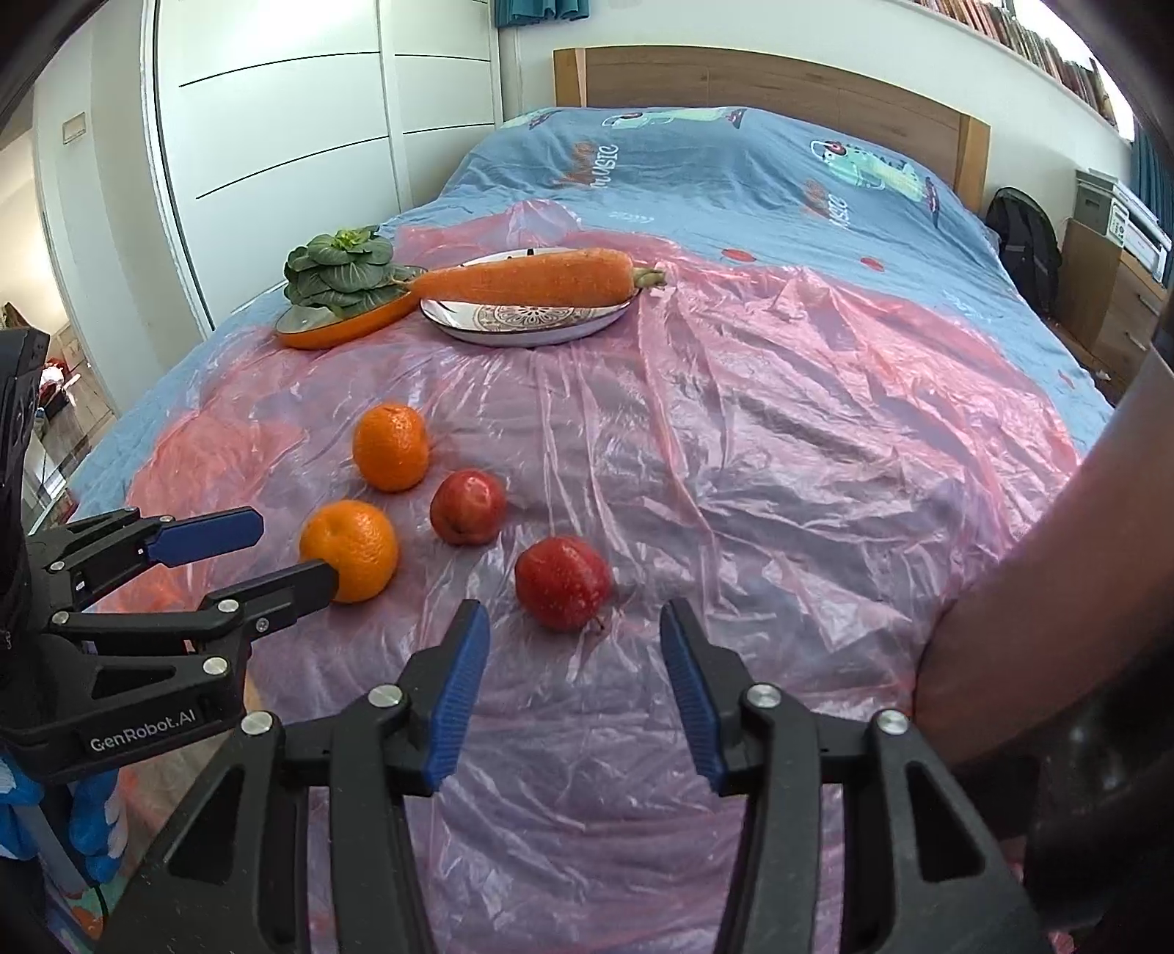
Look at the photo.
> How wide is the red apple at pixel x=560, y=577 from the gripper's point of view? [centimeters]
About 3.3 centimeters.
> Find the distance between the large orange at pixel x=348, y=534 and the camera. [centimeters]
Looks like 16.7 centimeters.
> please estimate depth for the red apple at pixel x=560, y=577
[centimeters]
About 15.4 centimeters from the camera.
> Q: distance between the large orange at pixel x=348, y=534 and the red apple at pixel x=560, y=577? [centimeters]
About 8.8 centimeters apart.
